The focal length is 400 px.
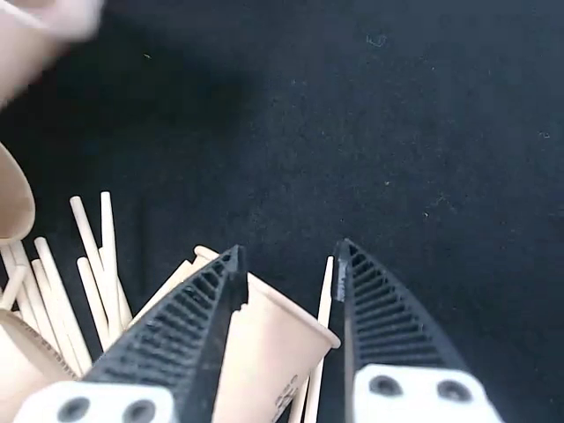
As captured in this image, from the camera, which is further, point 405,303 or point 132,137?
point 132,137

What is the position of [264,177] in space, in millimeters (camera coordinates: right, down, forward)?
(-7, -17, 235)

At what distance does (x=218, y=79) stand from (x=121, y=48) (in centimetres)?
7.4

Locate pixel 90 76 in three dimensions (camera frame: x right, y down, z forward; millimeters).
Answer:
(-125, -87, 269)

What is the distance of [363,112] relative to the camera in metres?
0.248

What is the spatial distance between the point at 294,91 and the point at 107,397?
21.5 centimetres

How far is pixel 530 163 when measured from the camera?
9.28 inches

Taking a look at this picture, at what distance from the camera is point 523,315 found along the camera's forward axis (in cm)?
20.7

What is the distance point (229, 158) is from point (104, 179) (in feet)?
0.250

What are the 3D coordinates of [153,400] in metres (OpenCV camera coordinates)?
(-0.023, 0.036, 0.075)

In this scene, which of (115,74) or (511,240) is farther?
(115,74)

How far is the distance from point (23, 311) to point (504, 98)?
0.304 meters

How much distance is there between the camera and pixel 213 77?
0.264 m

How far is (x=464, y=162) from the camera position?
0.236 metres

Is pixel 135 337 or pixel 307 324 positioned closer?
pixel 135 337

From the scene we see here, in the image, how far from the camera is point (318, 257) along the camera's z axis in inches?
8.51

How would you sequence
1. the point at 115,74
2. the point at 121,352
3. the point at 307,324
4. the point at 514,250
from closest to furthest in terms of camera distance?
the point at 121,352, the point at 307,324, the point at 514,250, the point at 115,74

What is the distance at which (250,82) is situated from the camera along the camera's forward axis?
260 millimetres

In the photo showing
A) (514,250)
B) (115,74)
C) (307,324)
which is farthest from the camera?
(115,74)

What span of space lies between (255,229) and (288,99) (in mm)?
88

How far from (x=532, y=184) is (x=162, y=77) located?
0.237 metres

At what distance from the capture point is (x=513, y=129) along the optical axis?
0.244m

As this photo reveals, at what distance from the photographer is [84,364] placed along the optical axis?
0.656 ft
